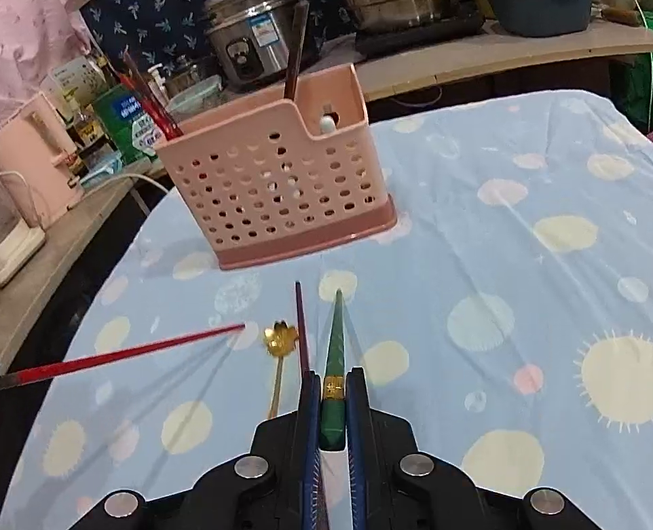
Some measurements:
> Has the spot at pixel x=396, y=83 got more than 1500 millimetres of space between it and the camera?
No
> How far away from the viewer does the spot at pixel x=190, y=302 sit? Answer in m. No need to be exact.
Approximately 0.40 metres
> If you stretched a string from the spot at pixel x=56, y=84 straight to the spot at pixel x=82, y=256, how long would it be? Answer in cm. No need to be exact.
Approximately 69 centimetres
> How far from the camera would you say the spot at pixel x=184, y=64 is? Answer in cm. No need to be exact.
Approximately 111 centimetres
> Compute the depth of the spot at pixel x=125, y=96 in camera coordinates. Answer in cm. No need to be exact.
Approximately 73 centimetres
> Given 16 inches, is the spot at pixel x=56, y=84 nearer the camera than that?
No
